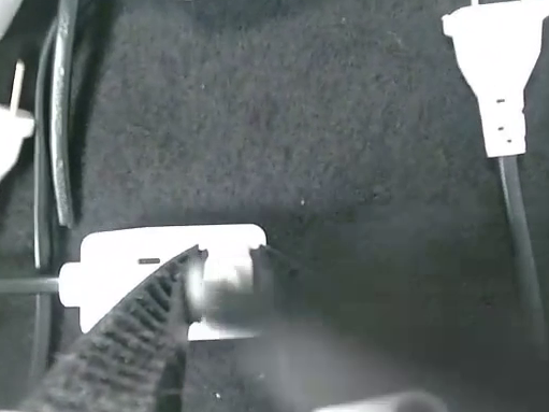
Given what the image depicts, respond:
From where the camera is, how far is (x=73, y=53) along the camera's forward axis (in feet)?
0.43

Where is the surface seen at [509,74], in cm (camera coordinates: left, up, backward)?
(-5.9, 3.3, -12.4)

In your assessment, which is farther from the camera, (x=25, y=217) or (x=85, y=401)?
(x=25, y=217)

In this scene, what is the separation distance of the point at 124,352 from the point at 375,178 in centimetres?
7.7

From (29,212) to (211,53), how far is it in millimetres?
70

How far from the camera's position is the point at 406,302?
0.14m

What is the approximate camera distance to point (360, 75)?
0.421 feet

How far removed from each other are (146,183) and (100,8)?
0.05 metres

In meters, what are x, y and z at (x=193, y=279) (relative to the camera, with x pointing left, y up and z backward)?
(0.019, -0.017, -0.116)

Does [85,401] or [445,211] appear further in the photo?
[445,211]

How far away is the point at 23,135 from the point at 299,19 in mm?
82

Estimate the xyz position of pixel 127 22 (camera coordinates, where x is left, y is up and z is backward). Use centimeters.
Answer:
(4.0, 5.0, -13.1)

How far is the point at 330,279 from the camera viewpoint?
138mm

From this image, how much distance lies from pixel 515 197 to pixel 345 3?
0.07 metres

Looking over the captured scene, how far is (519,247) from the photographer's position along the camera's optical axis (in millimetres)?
133

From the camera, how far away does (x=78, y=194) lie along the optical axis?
139mm

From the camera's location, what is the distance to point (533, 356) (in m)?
0.14

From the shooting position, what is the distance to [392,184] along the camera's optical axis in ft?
0.43

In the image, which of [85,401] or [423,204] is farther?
[423,204]

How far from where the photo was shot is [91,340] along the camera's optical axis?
0.308ft
